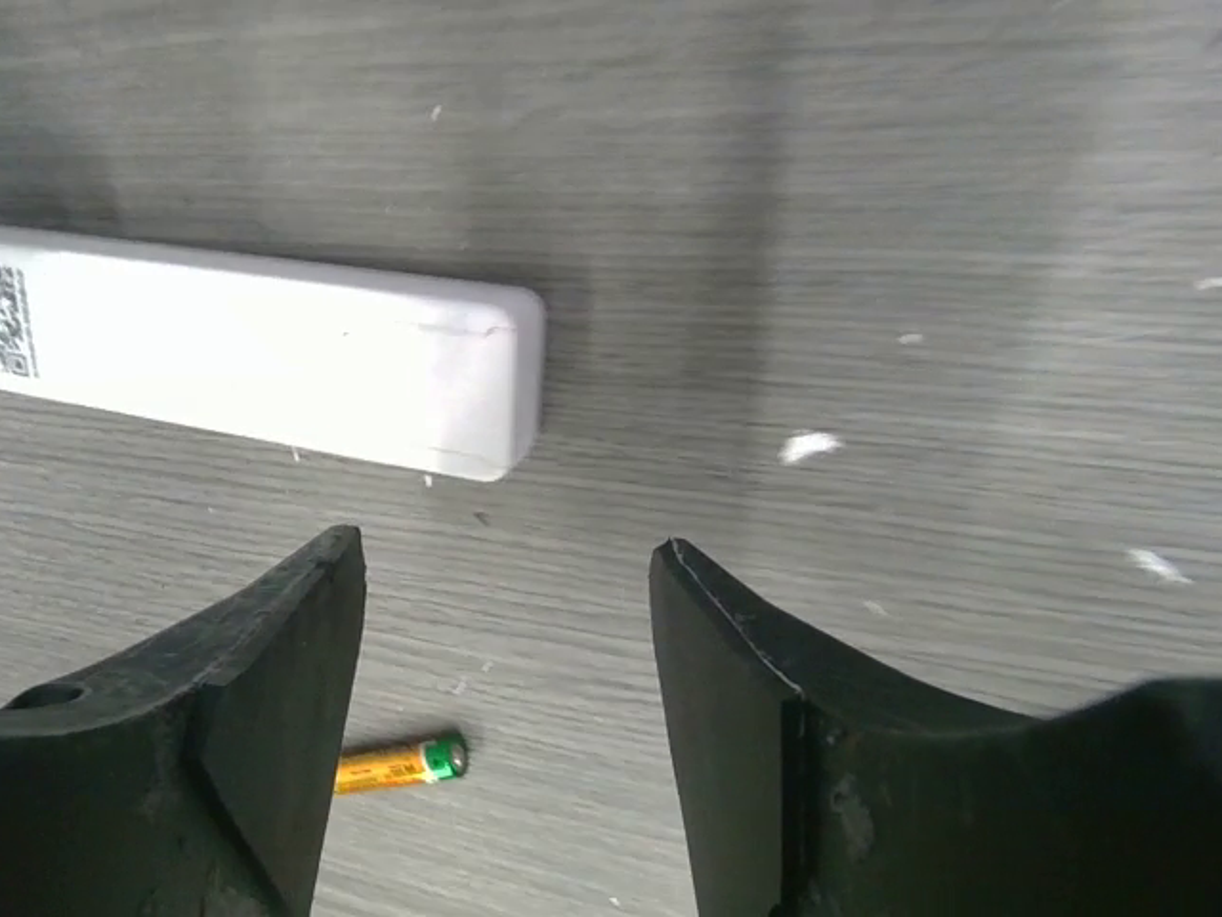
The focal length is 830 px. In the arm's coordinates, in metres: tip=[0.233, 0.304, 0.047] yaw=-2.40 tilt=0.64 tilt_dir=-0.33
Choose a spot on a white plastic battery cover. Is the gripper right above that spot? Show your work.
White plastic battery cover: at (346, 362)
Spot straight below the gripper: (562, 489)
Offset right in the image ≈ -0.037 m
Offset up in the image ≈ 0.030 m
Image right, in the arm's axes = (cos(yaw), sin(yaw)) = (cos(-2.40), sin(-2.40)) = (-0.737, -0.675)
Image up, in the arm's axes = (-sin(yaw), cos(yaw)) = (0.675, -0.737)
Move = offset right × image right + offset up × image up = -0.037 × (-0.737, -0.675) + 0.030 × (0.675, -0.737) = (0.048, 0.003) m
Goal = tip + move = (0.233, 0.304) + (0.048, 0.003) = (0.281, 0.307) m
Length of the move = √(0.048² + 0.003²) = 0.048 m
Lined up (within 0.02 m)? 0.048 ≥ 0.02, so no
